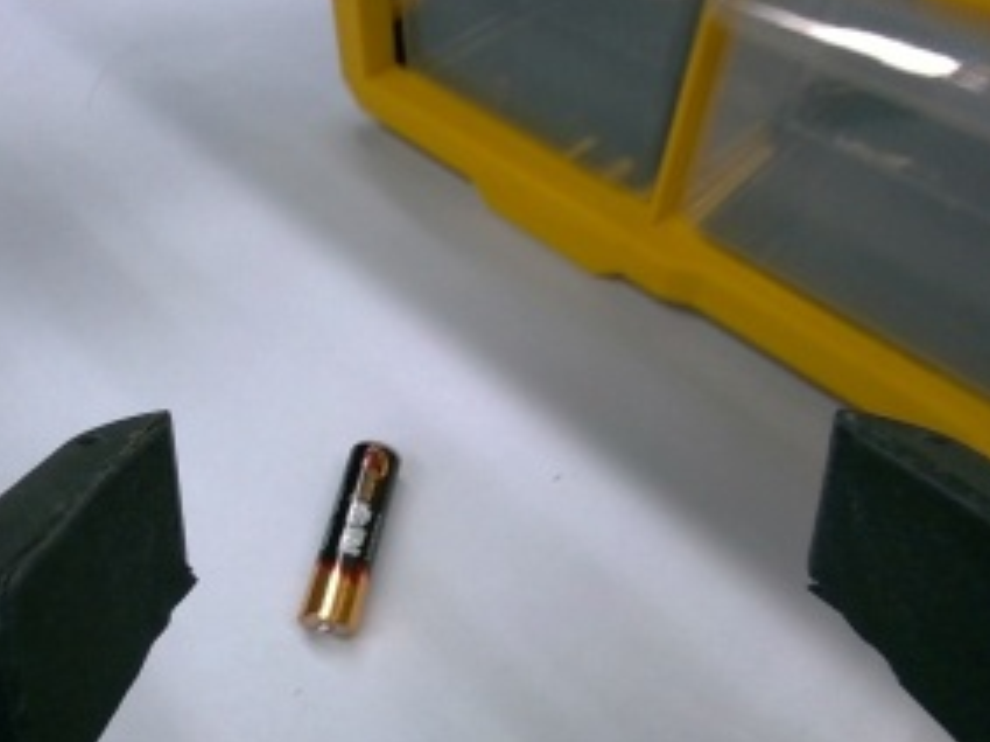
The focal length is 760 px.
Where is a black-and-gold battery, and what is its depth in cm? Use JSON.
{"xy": [355, 530], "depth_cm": 18.7}
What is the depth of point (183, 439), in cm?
21.8
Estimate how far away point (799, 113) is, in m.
0.18
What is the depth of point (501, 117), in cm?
25.6
